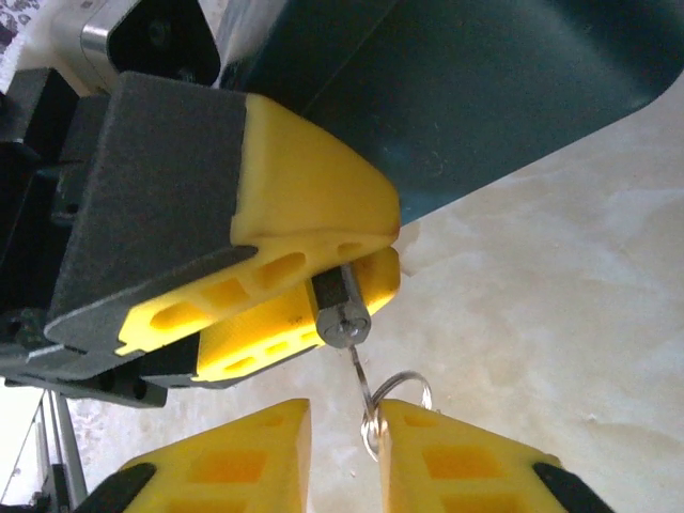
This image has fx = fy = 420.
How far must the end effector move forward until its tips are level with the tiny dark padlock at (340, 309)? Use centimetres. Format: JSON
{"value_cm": 1.4}
